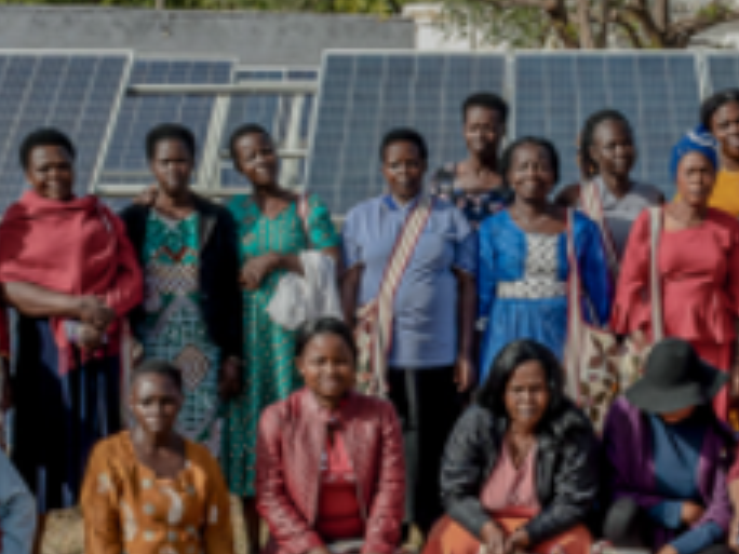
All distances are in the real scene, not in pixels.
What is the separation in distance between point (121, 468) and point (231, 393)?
1113mm

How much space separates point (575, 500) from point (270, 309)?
131cm

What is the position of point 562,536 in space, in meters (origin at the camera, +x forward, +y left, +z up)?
(6.40, -0.59, -0.79)

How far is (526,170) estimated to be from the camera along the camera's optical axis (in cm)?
680

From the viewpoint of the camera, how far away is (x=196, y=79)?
35.4ft

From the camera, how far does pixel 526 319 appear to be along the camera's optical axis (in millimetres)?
6872

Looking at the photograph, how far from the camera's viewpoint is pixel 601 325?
6.92 meters

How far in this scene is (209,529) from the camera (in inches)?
244

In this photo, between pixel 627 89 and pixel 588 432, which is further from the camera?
pixel 627 89

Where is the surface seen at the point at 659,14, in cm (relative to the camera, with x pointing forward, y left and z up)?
(1827, -255, 231)

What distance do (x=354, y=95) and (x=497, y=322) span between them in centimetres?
291

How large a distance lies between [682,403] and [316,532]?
1198mm

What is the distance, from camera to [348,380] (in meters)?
6.39

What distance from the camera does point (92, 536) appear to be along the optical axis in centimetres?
613

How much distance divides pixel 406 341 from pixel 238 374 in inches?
25.7

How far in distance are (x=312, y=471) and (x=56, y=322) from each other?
4.10 feet

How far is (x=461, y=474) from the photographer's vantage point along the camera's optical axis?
6473mm

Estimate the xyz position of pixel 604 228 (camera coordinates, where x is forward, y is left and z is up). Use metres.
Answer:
(6.98, -0.79, 0.16)

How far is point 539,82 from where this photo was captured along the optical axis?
9773mm
